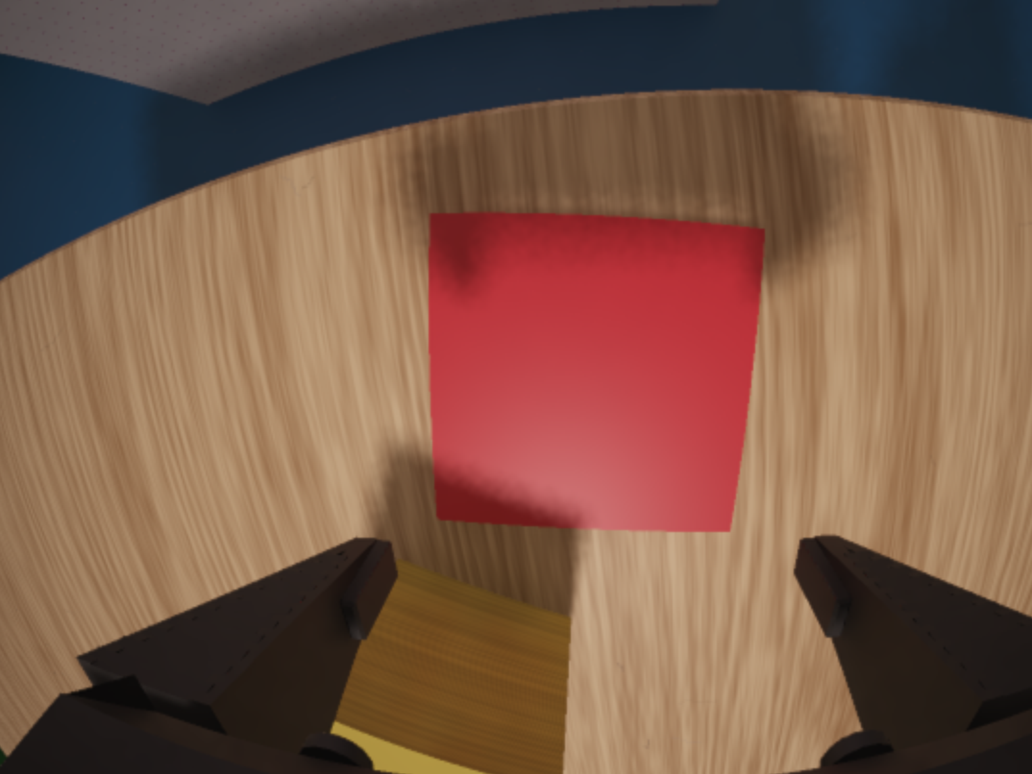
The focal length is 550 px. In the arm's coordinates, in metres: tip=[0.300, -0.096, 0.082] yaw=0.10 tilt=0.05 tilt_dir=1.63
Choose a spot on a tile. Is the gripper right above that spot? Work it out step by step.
Tile: pixel (590, 369)
Going straight down, the gripper lands at: (594, 430)
Error right in the image ≈ 0.000 m
Error up in the image ≈ 0.016 m
Image right, in the arm's axes = (cos(yaw), sin(yaw)) = (cos(0.10), sin(0.10)) = (0.995, 0.100)
Image up, in the arm's axes = (-sin(yaw), cos(yaw)) = (-0.100, 0.995)
Move = error right × image right + error up × image up = 0.000 × (0.995, 0.100) + 0.016 × (-0.100, 0.995) = (-0.002, 0.016) m
Goal = tip + move = (0.300, -0.096) + (-0.002, 0.016) = (0.298, -0.080) m
Length of the move = √((-0.002)² + 0.016²) = 0.016 m
Lined up (within 0.02 m)? 0.016 < 0.02, so yes
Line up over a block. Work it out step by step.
Block: pixel (460, 684)
Going straight down, the gripper lands at: (594, 430)
Error right in the image ≈ -0.032 m
Error up in the image ≈ -0.051 m
Image right, in the arm's axes = (cos(yaw), sin(yaw)) = (cos(0.10), sin(0.10)) = (0.995, 0.100)
Image up, in the arm's axes = (-sin(yaw), cos(yaw)) = (-0.100, 0.995)
Move = error right × image right + error up × image up = -0.032 × (0.995, 0.100) + (-0.051) × (-0.100, 0.995) = (-0.027, -0.054) m
Goal = tip + move = (0.300, -0.096) + (-0.027, -0.054) = (0.273, -0.150) m
Length of the move = √((-0.027)² + (-0.054)²) = 0.060 m
Lined up already (within 0.02 m)? 0.060 ≥ 0.02, so no
